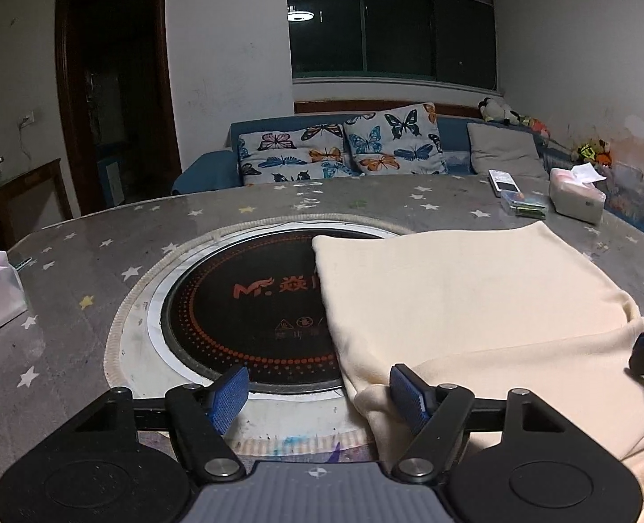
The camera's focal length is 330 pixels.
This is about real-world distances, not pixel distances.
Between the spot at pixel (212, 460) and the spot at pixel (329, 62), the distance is 298 centimeters.
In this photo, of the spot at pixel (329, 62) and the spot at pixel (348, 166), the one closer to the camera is the spot at pixel (348, 166).
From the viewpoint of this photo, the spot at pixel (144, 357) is 20 centimeters away.
